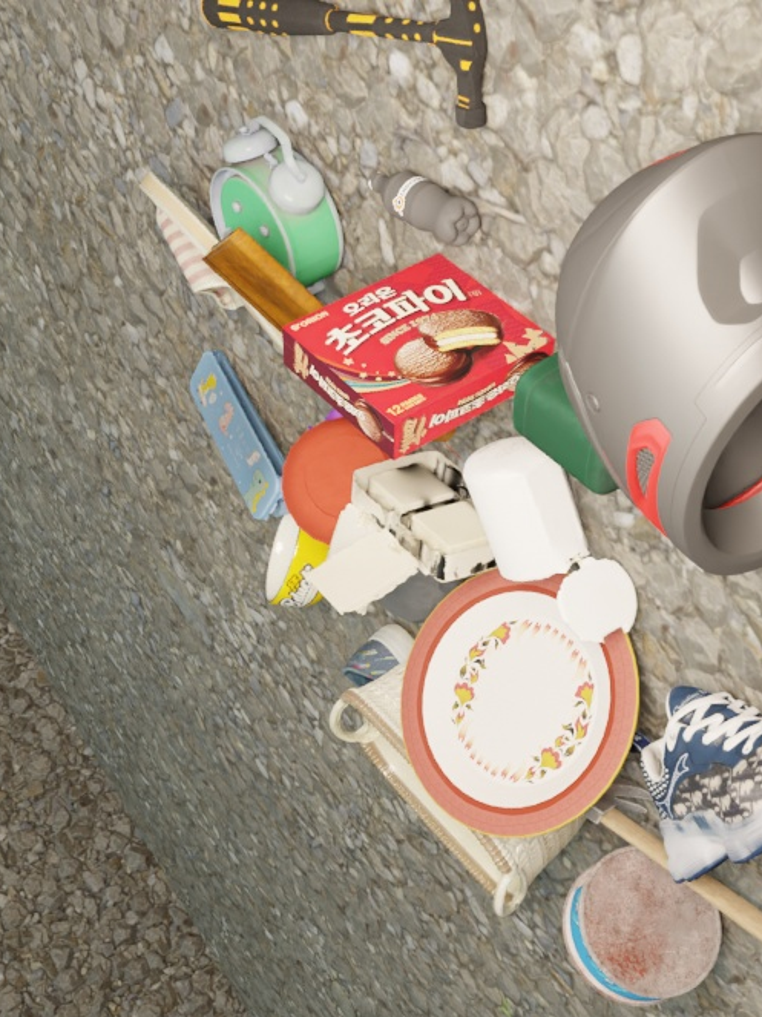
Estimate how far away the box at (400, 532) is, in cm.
119.4
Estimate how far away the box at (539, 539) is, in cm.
110.2
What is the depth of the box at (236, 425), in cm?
148.1
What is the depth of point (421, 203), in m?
1.044
